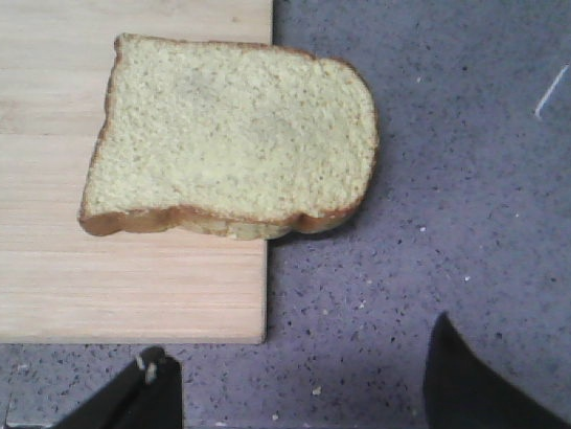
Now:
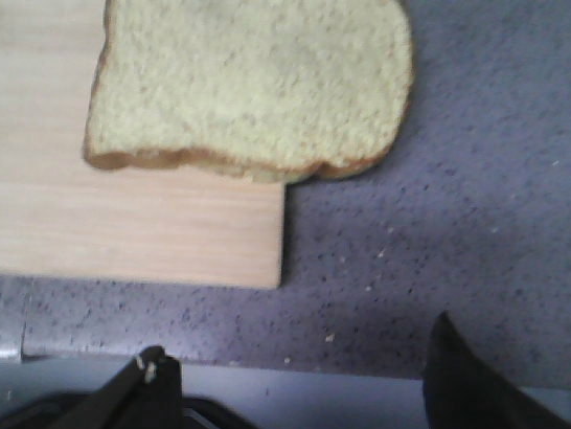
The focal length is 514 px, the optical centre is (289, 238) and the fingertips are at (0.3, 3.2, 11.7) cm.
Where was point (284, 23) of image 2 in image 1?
[263, 100]
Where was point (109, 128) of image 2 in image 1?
[104, 192]
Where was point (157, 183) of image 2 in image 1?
[147, 244]
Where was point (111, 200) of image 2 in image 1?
[103, 262]
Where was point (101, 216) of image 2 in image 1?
[93, 277]
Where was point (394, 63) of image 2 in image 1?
[360, 129]
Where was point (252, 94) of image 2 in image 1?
[235, 159]
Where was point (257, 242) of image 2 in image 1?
[241, 294]
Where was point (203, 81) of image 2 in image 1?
[191, 149]
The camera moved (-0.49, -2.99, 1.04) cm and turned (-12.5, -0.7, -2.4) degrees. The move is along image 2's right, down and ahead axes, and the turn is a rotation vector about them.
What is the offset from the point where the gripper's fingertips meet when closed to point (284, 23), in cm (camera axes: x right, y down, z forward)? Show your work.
In image 1: (263, 100)
Lens distortion: small
Without the rotation = (263, 100) rotated by (12.5, 0.7, 2.4) degrees = (276, -31)
Shift in y = -31 - 23 = -54 px
Pixels from centre = -31 - 238 = -269 px
Depth = (focal length · move down - pixels from centre · move ahead) / shift = (514 · (-2.99) - (-269) · 1.04) / (-54) = (-1536.86 - (-279.76)) / (-54) = -1257.1 / (-54) = 23.3 cm
Right of the camera = (x - centre x) · depth / focal length = (284 - 289) · 23.3 / 514 = -0.2 cm
Down from the camera = (y - centre y) · depth / focal length = (23 - 238) · 23.3 / 514 = -9.7 cm
From the fingertips = (right, down, depth) - fingertips = (-0.2, -9.7, 23.3) - (0.3, 3.2, 11.7) = (-0.5, -12.9, 11.6) cm
Between the fingers? no
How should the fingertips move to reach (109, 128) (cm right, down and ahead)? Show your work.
In image 1: (104, 192)
Lens distortion: small
Without the rotation = (104, 192) rotated by (12.5, 0.7, 2.4) degrees = (107, 67)
Shift in y = 67 - 128 = -61 px
Pixels from centre = 67 - 238 = -171 px
Depth = (focal length · move down - pixels from centre · move ahead) / shift = (514 · (-2.99) - (-171) · 1.04) / (-61) = (-1536.86 - (-177.84)) / (-61) = -1359.02 / (-61) = 22.3 cm
Right of the camera = (x - centre x) · depth / focal length = (109 - 289) · 22.3 / 514 = -7.8 cm
Down from the camera = (y - centre y) · depth / focal length = (128 - 238) · 22.3 / 514 = -4.8 cm
From the fingertips = (right, down, depth) - fingertips = (-7.8, -4.8, 22.3) - (0.3, 3.2, 11.7) = (-8.1, -8.0, 10.6) cm
Between the fingers? no
